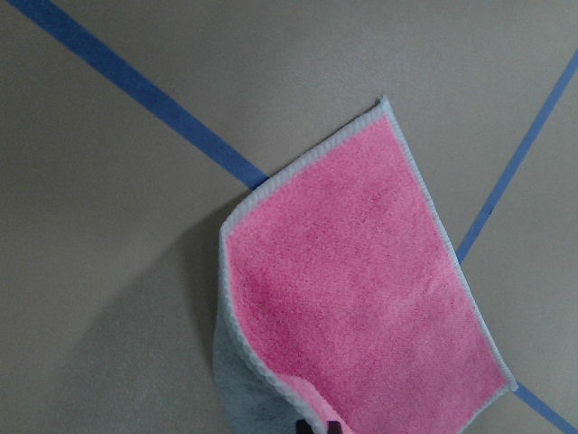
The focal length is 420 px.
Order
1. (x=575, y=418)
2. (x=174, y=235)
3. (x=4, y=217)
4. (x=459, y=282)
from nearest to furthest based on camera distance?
(x=4, y=217) < (x=174, y=235) < (x=459, y=282) < (x=575, y=418)

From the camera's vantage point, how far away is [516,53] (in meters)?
0.27

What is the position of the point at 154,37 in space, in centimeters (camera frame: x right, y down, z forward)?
(-5.6, -7.5, 17.4)

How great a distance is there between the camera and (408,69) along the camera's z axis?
232 mm

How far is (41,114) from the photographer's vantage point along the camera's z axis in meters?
0.16

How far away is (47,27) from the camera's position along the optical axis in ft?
0.52

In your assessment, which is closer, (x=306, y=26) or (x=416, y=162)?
(x=306, y=26)

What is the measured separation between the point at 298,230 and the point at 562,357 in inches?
11.10

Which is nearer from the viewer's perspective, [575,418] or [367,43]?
[367,43]

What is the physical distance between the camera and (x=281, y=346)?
0.22 m

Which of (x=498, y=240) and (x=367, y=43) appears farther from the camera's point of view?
(x=498, y=240)

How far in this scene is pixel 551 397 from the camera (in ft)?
1.16

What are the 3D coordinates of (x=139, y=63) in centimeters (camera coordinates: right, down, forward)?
(-6.2, -6.4, 17.3)

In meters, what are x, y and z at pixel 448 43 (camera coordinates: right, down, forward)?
(0.092, -0.101, 0.241)

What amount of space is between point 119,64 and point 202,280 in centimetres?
10.1

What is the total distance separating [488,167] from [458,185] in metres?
0.03

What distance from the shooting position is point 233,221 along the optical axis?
7.94 inches

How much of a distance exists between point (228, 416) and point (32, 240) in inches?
4.89

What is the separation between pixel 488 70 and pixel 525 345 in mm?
209

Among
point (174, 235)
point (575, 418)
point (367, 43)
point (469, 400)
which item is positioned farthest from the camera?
point (575, 418)

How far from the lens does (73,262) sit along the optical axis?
0.18m

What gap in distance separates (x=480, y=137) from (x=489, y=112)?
0.057 feet

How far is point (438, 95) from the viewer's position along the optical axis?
0.24 metres
